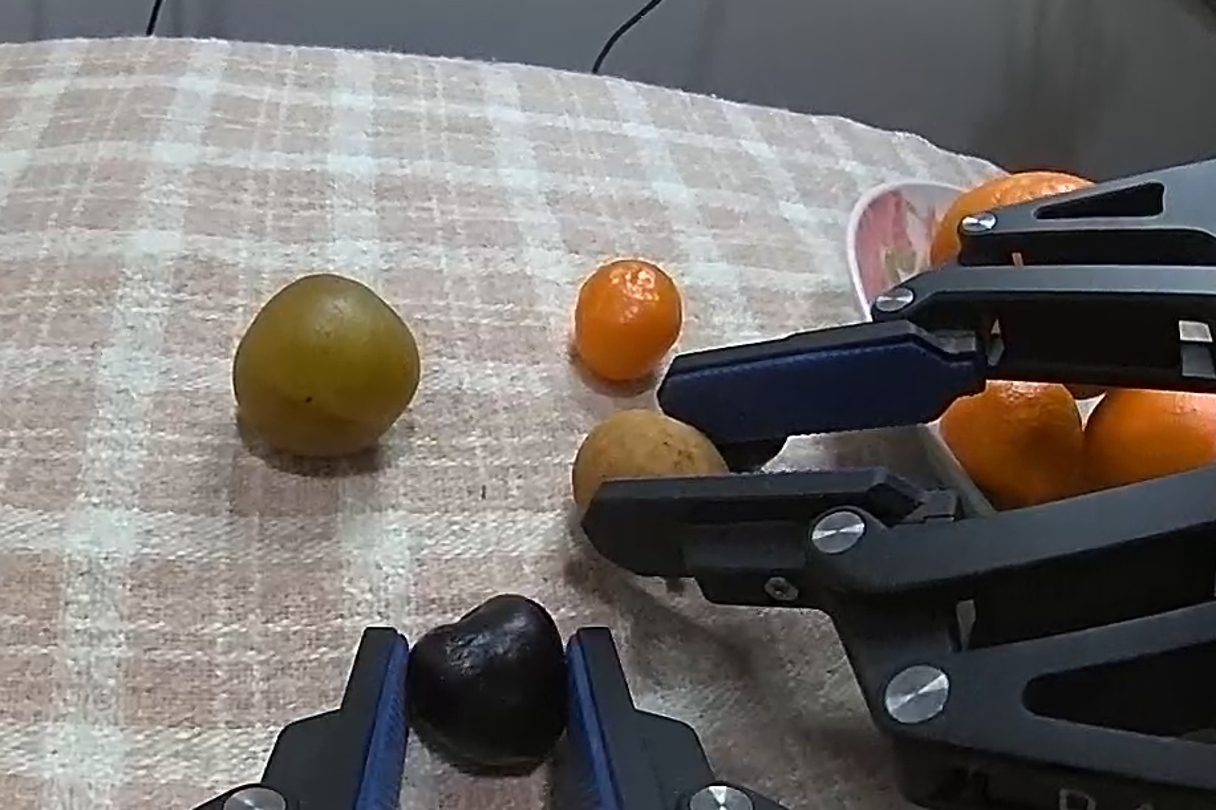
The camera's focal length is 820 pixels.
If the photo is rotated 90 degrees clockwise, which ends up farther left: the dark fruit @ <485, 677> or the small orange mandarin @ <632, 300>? The dark fruit
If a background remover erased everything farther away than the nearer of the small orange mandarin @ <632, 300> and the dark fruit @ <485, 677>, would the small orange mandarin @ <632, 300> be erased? Yes
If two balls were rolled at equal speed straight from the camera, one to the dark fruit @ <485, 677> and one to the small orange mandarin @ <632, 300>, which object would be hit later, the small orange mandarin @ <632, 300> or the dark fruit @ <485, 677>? The small orange mandarin
